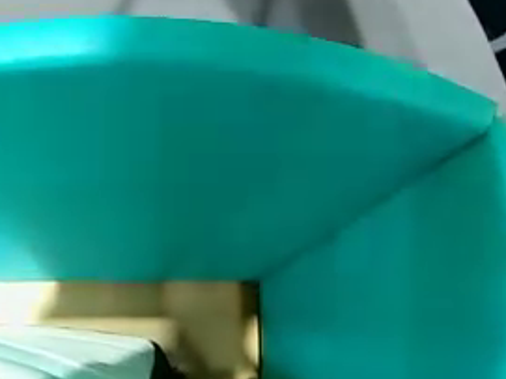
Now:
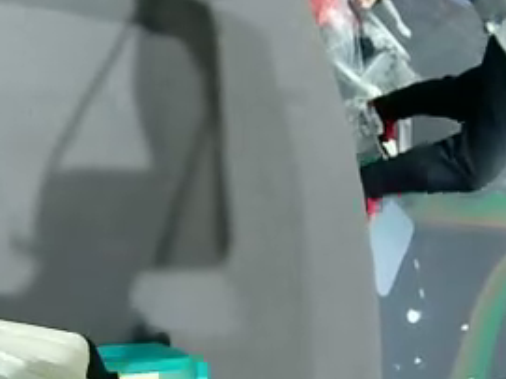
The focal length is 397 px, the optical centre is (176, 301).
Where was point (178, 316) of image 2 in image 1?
hidden
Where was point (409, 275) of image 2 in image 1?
hidden
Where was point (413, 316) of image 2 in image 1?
hidden
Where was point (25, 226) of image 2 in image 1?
hidden
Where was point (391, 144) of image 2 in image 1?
hidden
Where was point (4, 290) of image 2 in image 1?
out of view
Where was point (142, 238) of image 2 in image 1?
hidden
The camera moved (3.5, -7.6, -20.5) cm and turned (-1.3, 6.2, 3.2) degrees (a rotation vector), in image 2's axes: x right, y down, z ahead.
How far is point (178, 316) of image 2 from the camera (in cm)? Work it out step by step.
Match in image 1: hidden, so can't triangulate
Estimated depth ≈ 39.9 cm
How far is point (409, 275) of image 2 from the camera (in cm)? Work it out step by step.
Match in image 1: hidden, so can't triangulate
Estimated depth ≈ 144.4 cm
